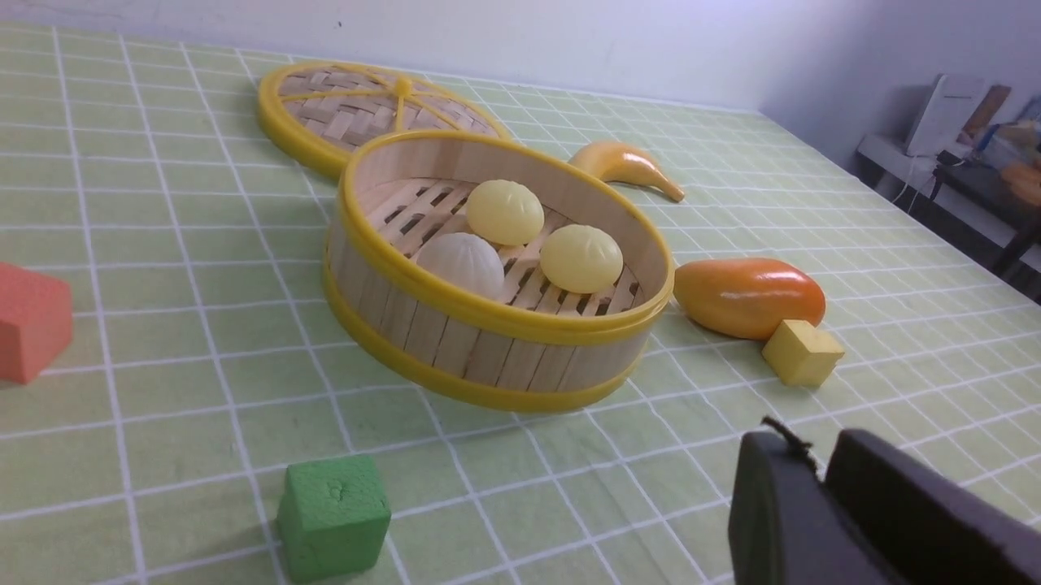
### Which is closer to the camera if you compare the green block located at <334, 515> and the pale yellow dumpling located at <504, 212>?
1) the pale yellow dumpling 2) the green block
2

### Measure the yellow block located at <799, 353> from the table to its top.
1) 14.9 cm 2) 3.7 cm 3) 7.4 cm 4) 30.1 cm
2

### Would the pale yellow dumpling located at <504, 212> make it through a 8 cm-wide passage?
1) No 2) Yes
2

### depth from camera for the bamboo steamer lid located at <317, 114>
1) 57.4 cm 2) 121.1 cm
1

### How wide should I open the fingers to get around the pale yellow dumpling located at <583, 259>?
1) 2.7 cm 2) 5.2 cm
2

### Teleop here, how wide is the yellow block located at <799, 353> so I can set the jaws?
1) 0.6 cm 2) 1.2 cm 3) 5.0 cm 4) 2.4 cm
3

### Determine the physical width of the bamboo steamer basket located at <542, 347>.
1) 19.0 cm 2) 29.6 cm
1

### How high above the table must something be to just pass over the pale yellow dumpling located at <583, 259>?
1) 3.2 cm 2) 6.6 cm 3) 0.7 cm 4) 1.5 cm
2

